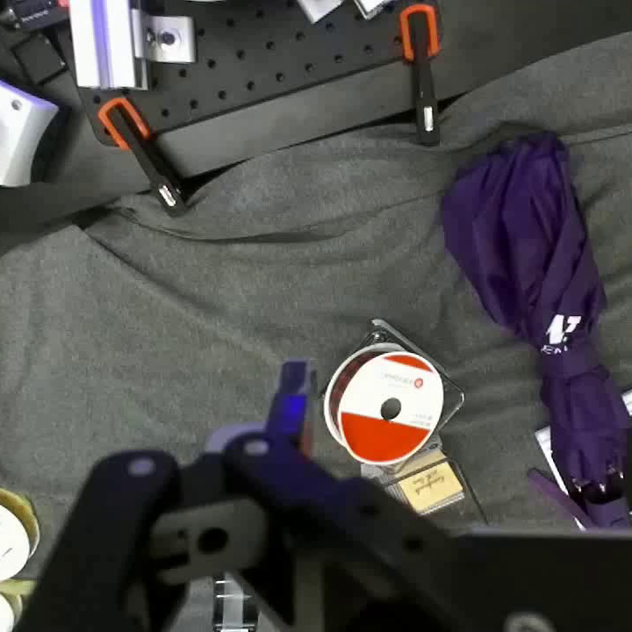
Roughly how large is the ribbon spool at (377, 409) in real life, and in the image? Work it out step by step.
Physical size: about 9.6 cm
Edges: (346, 448), (421, 357)
Apparent size = sqrt((421 - 346)^2 + (448 - 357)^2) = 118 px
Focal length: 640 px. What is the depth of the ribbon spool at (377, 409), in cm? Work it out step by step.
Distance from the camera = focal length * physical size / apparent size = 640 * 9.6 / 118 = 52.1 cm
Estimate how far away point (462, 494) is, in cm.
65.9
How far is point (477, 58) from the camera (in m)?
0.552
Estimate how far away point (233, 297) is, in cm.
60.0
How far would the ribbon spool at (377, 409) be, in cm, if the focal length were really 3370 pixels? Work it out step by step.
Distance from the camera = focal length * physical size / apparent size = 3370 * 9.6 / 118 = 274.2 cm
